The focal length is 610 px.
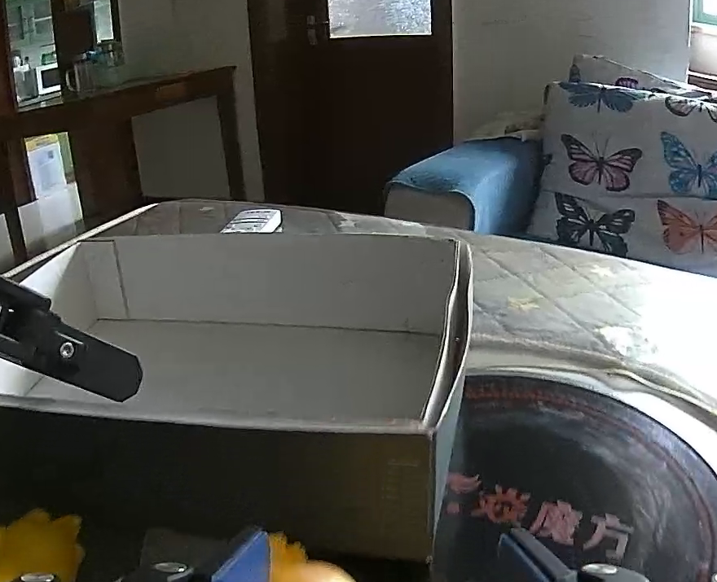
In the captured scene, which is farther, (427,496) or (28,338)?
(427,496)

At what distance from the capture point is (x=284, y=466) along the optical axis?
214 millimetres

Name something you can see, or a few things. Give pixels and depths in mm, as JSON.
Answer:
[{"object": "round dark inlay", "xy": [613, 482], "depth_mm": 268}]

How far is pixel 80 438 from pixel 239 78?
2421 mm

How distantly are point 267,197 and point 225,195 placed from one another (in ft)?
0.77

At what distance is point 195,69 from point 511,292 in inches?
94.41

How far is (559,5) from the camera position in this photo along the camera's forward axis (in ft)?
5.59

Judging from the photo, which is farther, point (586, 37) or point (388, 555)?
point (586, 37)

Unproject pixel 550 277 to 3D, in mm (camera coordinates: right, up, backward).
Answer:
(157, 14, -484)

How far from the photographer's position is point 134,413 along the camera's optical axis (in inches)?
8.55

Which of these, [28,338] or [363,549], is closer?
[28,338]

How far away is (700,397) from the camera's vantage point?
324 millimetres

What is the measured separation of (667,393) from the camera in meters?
0.33

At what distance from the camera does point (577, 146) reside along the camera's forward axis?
4.914 feet

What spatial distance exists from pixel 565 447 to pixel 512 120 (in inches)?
64.28

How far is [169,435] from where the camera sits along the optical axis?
21.6cm

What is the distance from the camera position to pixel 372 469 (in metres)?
0.21

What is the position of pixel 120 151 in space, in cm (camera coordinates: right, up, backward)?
(-116.2, 71.9, -278.6)
